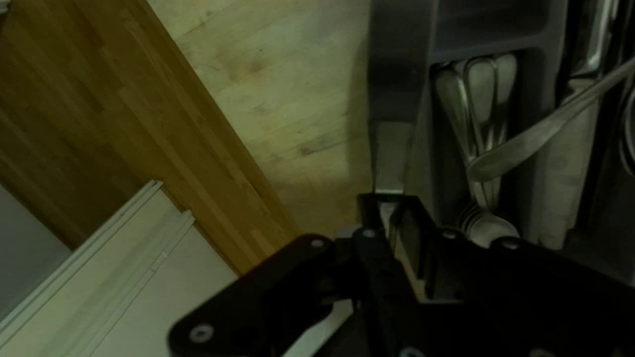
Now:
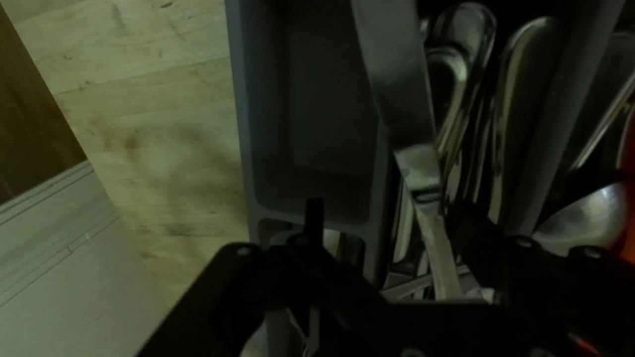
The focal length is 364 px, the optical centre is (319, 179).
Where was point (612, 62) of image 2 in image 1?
out of view
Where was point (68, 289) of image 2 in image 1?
[160, 307]
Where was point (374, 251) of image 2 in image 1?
[555, 59]
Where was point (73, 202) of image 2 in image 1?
[143, 226]
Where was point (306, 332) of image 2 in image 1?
on the gripper
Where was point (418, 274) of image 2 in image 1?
[600, 79]
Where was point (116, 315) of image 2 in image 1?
hidden
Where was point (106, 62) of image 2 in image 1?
out of view
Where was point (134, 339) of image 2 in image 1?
hidden
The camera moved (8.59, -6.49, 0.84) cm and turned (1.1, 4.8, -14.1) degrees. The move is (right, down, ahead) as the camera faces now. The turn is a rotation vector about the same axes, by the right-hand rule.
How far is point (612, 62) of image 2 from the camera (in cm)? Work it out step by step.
Match in image 1: out of view, so can't triangulate
Depth ≈ 14.6 cm
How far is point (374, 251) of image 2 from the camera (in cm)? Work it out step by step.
Match in image 1: (555, 59)
Lens distortion: small
Corrected for the turn = (555, 59) rotated by (-1.1, -4.8, 14.1) degrees = (533, 126)
Disparity in x = 533 - 374 = 159 px
Pixels from centre = 533 - 319 = 214 px
Depth = (focal length × move right - pixels from centre × move ahead) / disparity = (364 × 8.59 - 214 × 0.84) / 159 = (3126.76 - 179.76) / 159 = 2947 / 159 = 18.5 cm
